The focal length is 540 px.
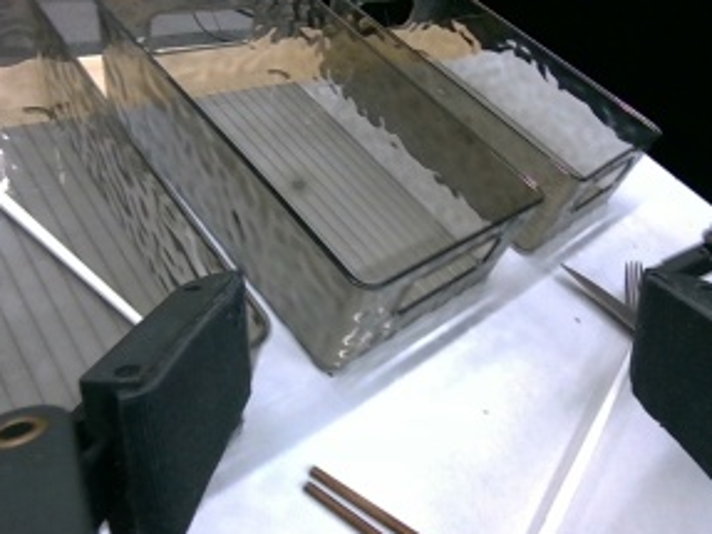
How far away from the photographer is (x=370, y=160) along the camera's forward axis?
419mm

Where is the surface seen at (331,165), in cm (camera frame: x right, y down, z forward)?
(-1.8, -7.5, 40.2)

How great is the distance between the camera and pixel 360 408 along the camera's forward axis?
11.09 inches

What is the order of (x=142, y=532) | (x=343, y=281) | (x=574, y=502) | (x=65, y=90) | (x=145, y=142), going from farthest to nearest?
(x=145, y=142) > (x=65, y=90) > (x=574, y=502) > (x=343, y=281) > (x=142, y=532)

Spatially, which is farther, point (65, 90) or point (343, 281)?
point (65, 90)

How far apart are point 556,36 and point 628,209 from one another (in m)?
0.741

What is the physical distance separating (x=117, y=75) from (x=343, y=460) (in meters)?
0.270

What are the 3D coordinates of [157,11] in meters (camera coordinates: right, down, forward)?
(-0.130, -0.168, 0.363)

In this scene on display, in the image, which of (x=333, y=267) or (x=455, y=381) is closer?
(x=333, y=267)

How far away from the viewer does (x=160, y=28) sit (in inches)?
14.65

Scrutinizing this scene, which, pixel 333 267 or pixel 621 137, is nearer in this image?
pixel 333 267

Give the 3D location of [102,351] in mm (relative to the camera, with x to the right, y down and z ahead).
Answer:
(-119, 40, 264)

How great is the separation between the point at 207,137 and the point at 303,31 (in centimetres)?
19.3

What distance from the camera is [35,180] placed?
1.055 feet

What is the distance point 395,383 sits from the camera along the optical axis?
0.297 meters

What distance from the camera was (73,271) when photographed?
0.287m

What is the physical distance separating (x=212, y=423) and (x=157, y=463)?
0.051 ft

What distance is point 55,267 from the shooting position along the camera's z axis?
287 mm

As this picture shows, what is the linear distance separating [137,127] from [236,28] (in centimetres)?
11.5

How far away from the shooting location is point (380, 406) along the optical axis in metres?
0.286

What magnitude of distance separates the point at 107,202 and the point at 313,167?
0.138m

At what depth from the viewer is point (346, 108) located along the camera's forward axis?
16.77 inches

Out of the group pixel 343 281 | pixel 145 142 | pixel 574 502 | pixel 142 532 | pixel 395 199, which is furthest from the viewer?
pixel 395 199
